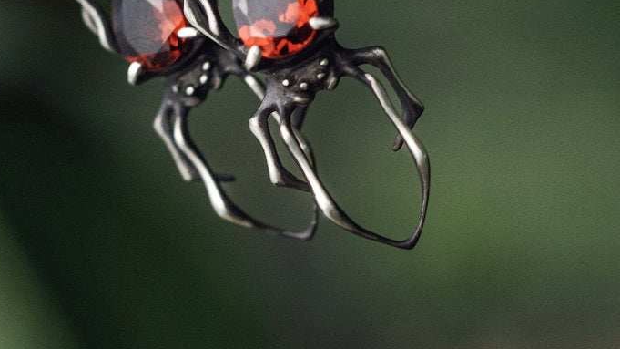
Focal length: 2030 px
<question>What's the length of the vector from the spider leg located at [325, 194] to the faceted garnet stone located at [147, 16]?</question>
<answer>~21 mm</answer>
